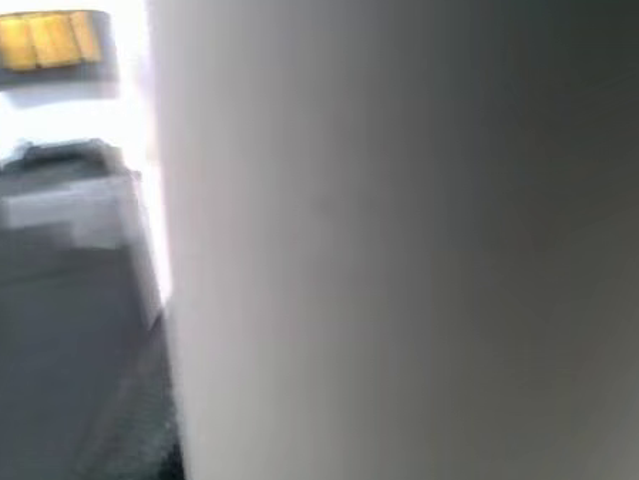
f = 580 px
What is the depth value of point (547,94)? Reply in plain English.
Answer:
Around 4.0 centimetres.
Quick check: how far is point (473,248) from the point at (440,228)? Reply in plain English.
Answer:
Roughly 0.3 centimetres.
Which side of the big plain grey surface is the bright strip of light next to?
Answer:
Its left side
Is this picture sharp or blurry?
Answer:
Blurry
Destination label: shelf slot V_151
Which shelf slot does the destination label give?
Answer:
The label gives shelf slot V_151.
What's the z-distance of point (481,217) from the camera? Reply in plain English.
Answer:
Point (481,217) sits about 4.3 centimetres away.
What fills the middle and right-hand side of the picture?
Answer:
A plain grey surface
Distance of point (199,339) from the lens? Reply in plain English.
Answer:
Somewhere near 5.6 centimetres.
